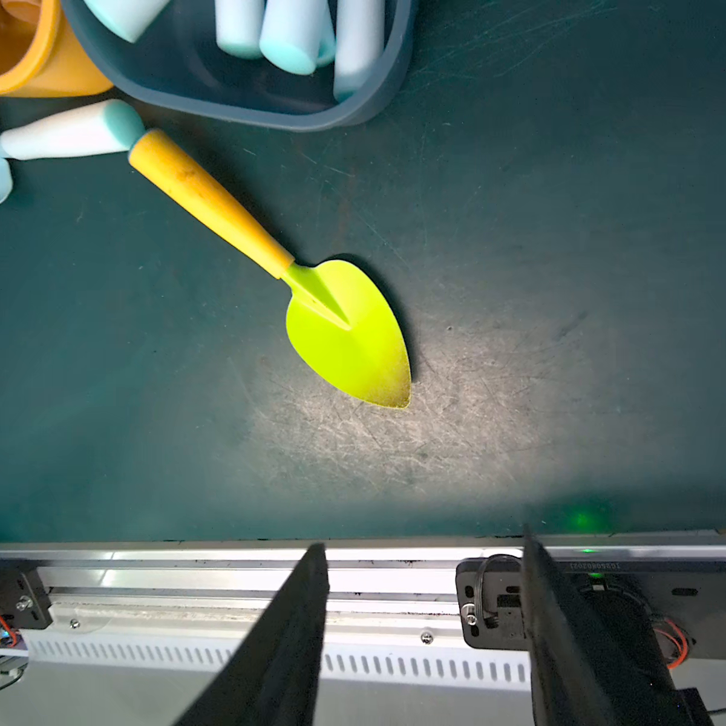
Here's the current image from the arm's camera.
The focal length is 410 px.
> lateral/vertical alignment correction for the yellow box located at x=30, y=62
Use meters.
left by 0.190 m, up by 0.113 m
> What lateral offset do the fingertips have to make up to be aligned with the lime-green shovel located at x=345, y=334? Use meters.
left by 0.053 m
> Determine the axial distance between the fingertips and the lime-green shovel. Use meters.
0.183 m
